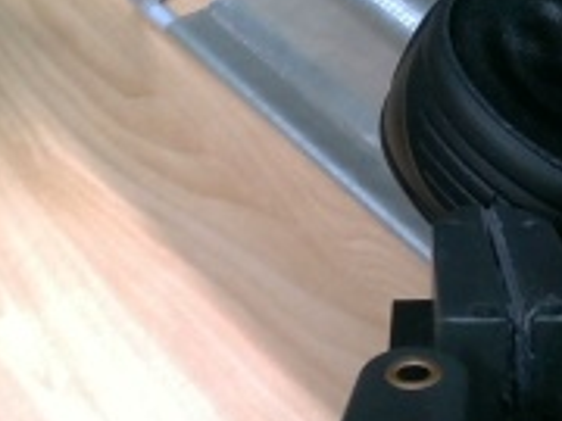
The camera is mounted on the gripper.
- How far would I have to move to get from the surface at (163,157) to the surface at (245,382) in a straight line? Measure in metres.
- In the real scene, the surface at (163,157) and the surface at (245,382) are separated by 0.132 m, point to point.
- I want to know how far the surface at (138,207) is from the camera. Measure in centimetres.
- Relative to the camera, the surface at (138,207) sits at a depth of 38.1 cm.
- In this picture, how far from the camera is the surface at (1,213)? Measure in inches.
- The z-distance from the camera to the surface at (1,213) is 15.8 in.
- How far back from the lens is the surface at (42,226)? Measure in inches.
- From the lens, the surface at (42,226) is about 15.4 in away.
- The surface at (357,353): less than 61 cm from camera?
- Yes.
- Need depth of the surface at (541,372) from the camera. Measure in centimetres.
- Seen from the camera, the surface at (541,372) lies at a depth of 7.4 cm.
